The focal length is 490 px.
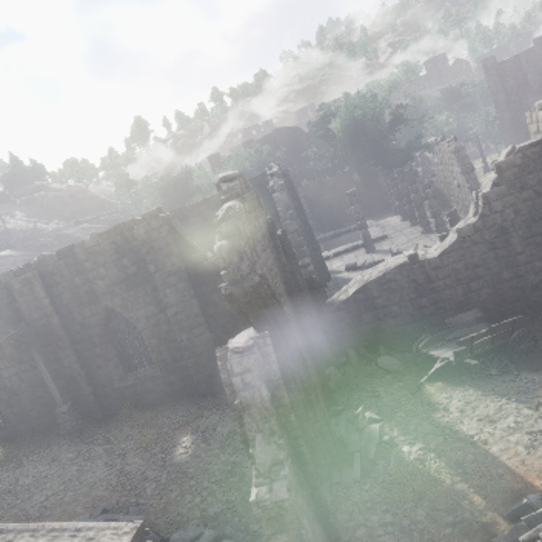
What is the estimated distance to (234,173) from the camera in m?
12.7

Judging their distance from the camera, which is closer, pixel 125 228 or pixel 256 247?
pixel 256 247

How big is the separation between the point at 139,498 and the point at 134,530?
3981 millimetres

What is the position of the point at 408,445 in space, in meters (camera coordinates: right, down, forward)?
(3.44, 4.41, 12.48)

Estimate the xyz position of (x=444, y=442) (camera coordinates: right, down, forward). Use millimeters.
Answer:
(4234, 4232, 12231)

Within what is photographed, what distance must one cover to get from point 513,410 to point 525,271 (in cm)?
652

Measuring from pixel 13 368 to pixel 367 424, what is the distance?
14.8 metres

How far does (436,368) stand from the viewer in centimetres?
1515

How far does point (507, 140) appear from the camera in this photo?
56.3m

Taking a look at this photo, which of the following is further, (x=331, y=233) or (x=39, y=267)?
(x=331, y=233)

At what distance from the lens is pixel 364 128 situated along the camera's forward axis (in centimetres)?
4663

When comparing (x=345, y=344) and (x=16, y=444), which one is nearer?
(x=345, y=344)

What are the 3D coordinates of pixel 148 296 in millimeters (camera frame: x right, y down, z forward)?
(-4741, 989, 18739)

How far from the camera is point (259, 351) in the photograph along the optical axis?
8.46 metres

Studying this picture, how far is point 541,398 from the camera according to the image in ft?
42.3

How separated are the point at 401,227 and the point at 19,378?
25918 millimetres

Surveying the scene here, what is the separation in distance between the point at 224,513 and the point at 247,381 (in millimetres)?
5799

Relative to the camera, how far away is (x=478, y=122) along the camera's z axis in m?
69.8

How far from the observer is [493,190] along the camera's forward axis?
55.6 ft

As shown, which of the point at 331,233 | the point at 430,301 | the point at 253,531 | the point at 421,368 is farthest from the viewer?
the point at 331,233

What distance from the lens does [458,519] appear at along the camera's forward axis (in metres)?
10.1

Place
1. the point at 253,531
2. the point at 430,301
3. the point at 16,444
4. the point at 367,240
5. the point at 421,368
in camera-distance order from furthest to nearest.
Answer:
the point at 367,240, the point at 16,444, the point at 430,301, the point at 421,368, the point at 253,531

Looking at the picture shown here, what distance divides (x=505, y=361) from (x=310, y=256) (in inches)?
425
